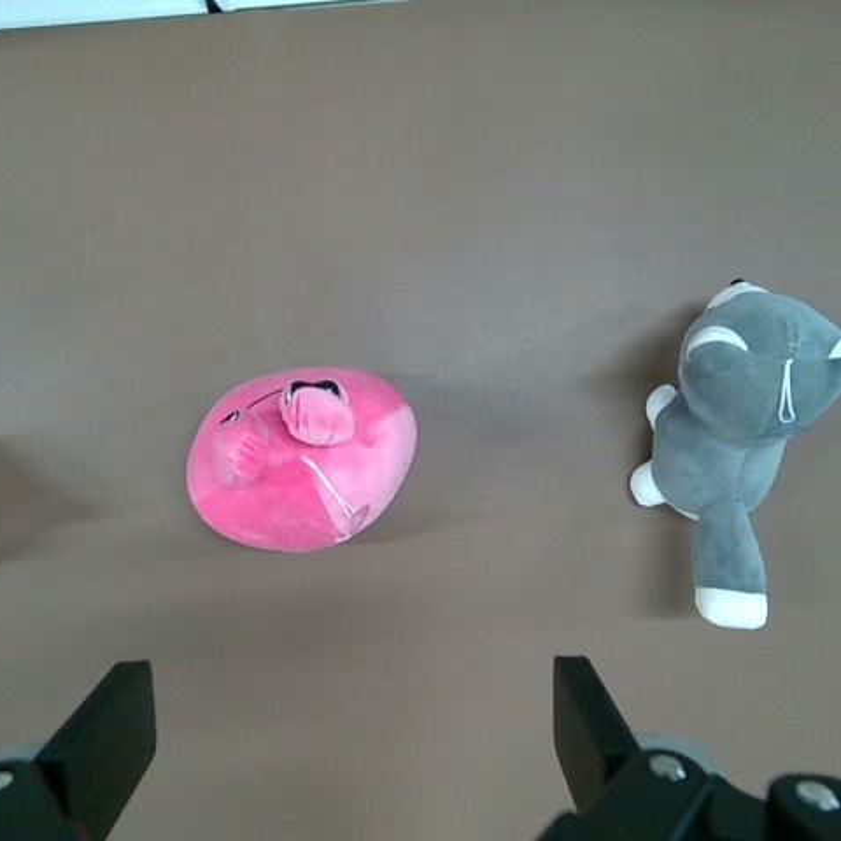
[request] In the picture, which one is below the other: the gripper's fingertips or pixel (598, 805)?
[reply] pixel (598, 805)
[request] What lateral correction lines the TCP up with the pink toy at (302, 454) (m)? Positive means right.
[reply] -0.055
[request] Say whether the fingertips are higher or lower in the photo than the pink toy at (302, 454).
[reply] lower
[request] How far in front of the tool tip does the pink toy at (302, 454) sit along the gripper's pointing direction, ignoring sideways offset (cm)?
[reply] 32.1
